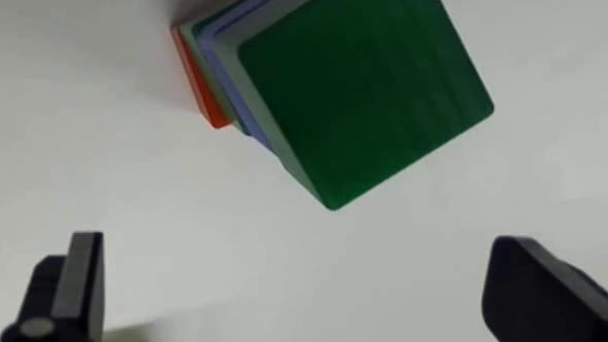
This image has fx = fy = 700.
Q: Could you estimate how far pixel (425, 57) is from the camera (cm)? Just the number.
A: 18.2
Q: What distance is pixel (45, 228) from the camera at (cm)? Just the number.
A: 36.3
Q: Find the real distance, not the image one, between pixel (45, 228) and pixel (295, 83). (in cm) Just the number.
A: 24.0
Q: Judge whether pixel (338, 164) lies more than 10 cm away from the camera.
A: Yes
Q: What margin of depth does pixel (586, 13) have over pixel (295, 83) (cm)? Just the number.
A: 24.6
Q: So how far away from us is pixel (492, 77) in this picture (cm)? Just the number.
A: 41.3
